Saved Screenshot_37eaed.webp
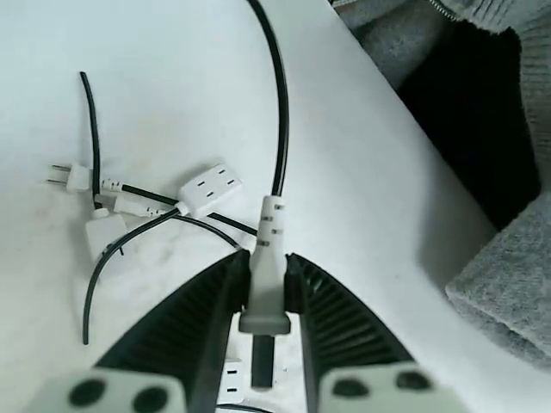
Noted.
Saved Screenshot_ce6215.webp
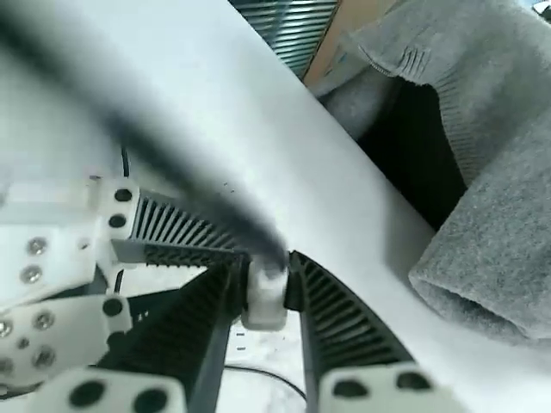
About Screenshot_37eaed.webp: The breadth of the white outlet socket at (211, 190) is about 3.0 cm.
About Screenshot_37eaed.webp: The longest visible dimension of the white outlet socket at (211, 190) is 5.7 cm.
